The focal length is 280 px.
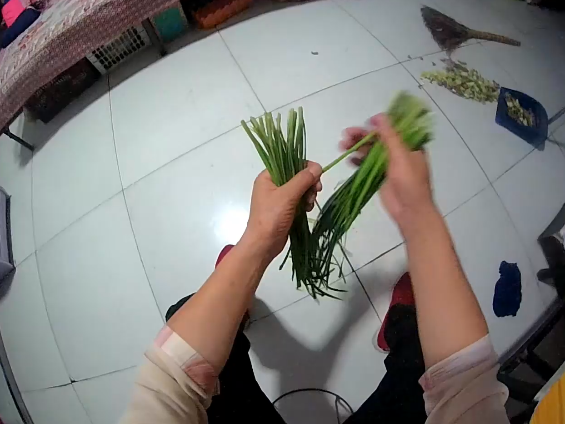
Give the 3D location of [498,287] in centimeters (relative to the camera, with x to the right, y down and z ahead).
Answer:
(70.2, 25.3, 68.5)

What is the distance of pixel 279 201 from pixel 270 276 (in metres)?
0.52

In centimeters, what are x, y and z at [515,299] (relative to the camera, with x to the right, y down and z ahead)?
(77.4, 30.2, 65.7)

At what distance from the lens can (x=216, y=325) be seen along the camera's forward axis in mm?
281

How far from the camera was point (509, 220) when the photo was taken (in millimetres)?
737

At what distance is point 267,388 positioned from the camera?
2.364 feet

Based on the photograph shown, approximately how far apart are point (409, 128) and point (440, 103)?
799 millimetres

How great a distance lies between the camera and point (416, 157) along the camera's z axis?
0.931 ft

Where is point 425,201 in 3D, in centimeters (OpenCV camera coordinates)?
(15.5, -1.1, 27.5)

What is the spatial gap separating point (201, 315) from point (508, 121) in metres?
1.25

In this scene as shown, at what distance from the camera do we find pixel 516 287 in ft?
2.19

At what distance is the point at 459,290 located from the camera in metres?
0.26

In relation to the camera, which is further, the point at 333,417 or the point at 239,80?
the point at 239,80

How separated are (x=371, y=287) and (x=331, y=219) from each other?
0.47 m

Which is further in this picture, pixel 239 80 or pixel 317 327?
pixel 239 80

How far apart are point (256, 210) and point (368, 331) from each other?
0.60m

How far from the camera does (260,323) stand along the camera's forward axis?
0.77 m

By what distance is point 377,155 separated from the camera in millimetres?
312

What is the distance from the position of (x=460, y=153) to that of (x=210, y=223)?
88.8cm

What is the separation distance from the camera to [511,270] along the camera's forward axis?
0.69 m
